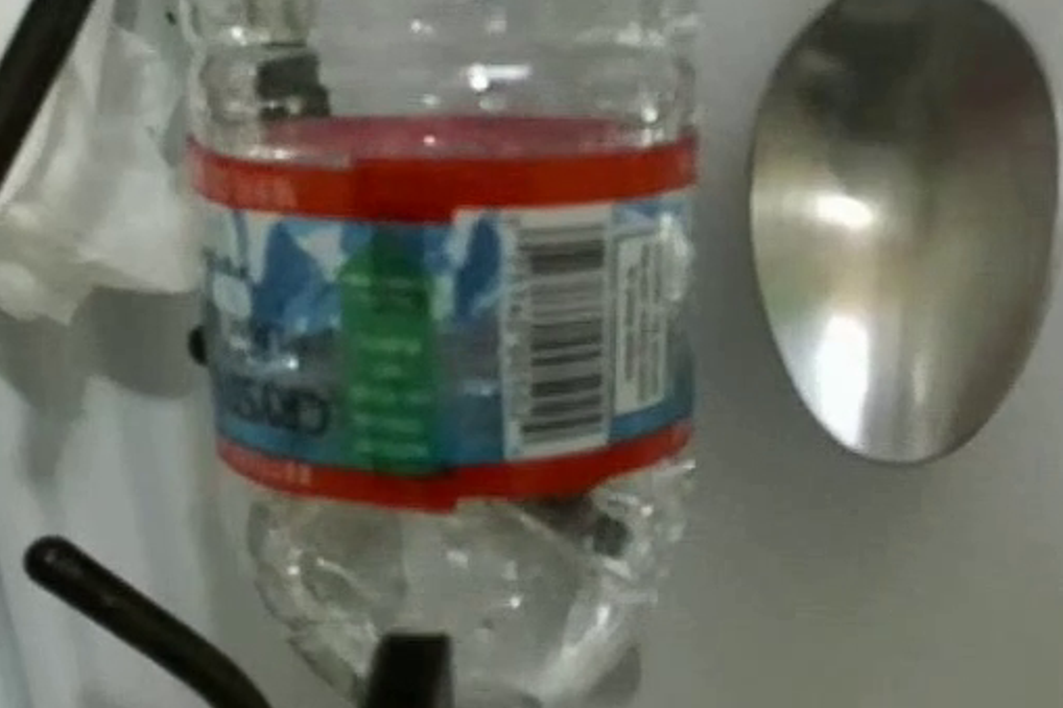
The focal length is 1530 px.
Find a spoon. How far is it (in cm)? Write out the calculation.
Position in the image: (905, 136)
Endpoints: (763, 102), (1059, 139)
Size in pixels = √((1059 - 763)² + (139 - 102)²) = 298 px
Real size ≈ 3.9 cm
Distance = focal length × real size / size in pixels = 1530 × 3.9 / 298 = 20.0 cm
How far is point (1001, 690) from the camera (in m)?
0.23
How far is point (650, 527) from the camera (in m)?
0.20
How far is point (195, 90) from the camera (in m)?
0.19
